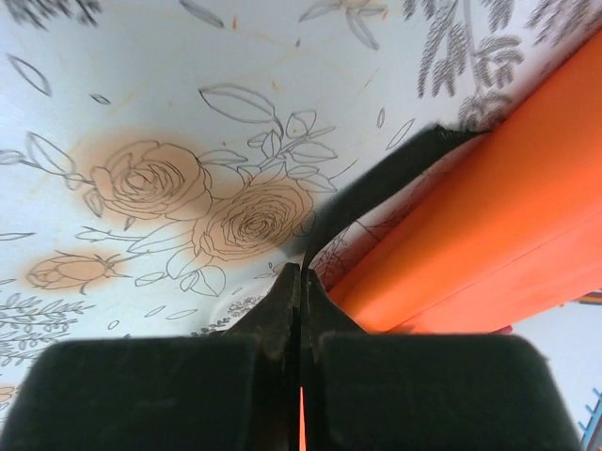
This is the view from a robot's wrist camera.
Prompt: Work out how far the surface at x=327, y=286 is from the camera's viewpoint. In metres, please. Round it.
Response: ~0.20 m

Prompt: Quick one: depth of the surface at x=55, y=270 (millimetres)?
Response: ~103 mm

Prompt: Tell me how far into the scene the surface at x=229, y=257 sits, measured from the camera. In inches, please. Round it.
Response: ~5 in

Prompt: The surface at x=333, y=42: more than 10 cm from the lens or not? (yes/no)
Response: no

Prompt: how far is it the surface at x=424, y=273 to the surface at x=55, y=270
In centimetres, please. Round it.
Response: ~13 cm

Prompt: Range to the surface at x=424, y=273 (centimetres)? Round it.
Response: ~15 cm

